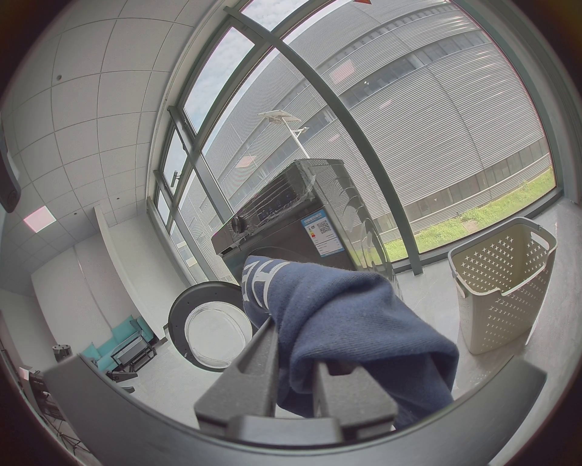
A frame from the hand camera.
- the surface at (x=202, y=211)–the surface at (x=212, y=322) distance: 2.010 m.
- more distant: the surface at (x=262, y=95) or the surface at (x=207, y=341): The surface at (x=262, y=95).
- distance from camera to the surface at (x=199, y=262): 2.630 m.
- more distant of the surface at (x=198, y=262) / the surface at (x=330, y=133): The surface at (x=198, y=262).
